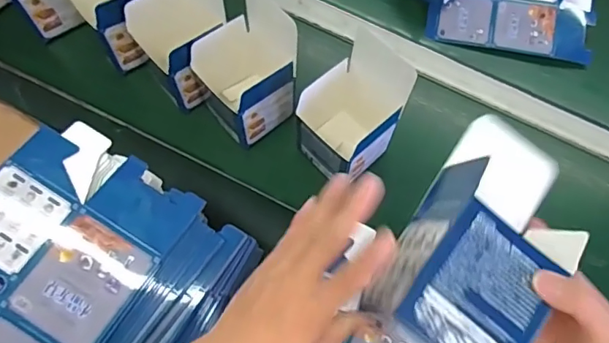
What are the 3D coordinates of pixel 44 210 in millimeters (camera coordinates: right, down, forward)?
(-207, 30, 432)

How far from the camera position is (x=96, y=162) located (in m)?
0.449

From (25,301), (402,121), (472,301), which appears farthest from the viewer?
(402,121)

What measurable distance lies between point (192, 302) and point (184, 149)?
0.839 feet

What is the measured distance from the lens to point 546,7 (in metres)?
0.658

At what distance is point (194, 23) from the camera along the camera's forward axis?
2.016 ft

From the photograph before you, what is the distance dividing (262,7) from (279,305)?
0.439 meters

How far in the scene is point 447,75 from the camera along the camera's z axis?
2.184ft

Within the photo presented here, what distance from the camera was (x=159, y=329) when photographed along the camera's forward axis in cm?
42.7

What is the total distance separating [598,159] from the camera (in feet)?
2.120

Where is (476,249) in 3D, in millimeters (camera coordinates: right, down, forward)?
(108, 48, 306)

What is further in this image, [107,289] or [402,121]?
[402,121]

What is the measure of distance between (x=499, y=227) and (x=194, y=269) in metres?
0.254

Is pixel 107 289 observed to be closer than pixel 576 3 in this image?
Yes

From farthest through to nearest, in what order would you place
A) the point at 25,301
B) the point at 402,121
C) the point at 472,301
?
the point at 402,121, the point at 25,301, the point at 472,301

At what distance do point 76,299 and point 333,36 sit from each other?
0.454 metres

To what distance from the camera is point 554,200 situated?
0.678 m

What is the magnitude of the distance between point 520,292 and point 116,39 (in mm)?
517

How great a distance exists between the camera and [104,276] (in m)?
0.420

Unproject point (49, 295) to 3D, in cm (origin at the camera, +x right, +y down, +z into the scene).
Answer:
(-19.1, 9.2, 41.2)

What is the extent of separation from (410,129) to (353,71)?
126 millimetres

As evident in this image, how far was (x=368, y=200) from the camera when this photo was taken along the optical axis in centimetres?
32.0

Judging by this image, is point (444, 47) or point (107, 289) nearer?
point (107, 289)
